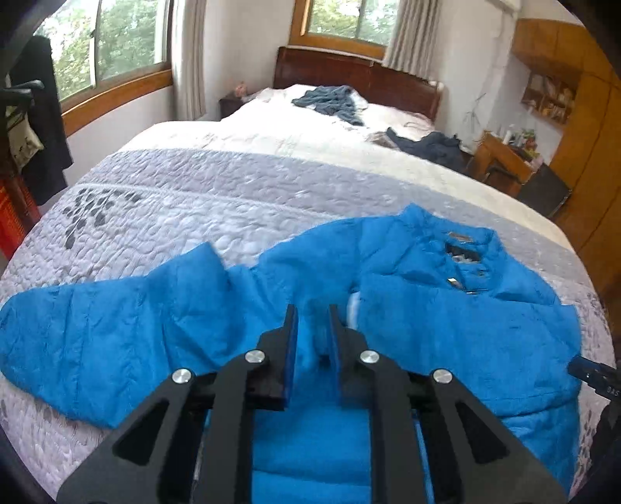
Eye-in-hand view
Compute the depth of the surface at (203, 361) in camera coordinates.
around 14.5 centimeters
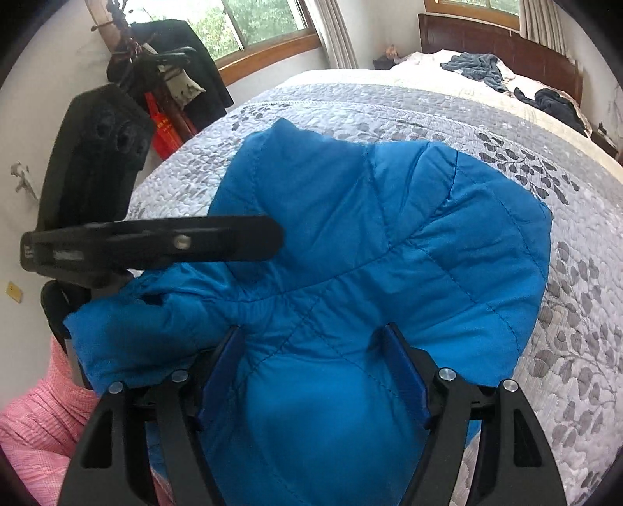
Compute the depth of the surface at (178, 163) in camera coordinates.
around 50.1 centimeters
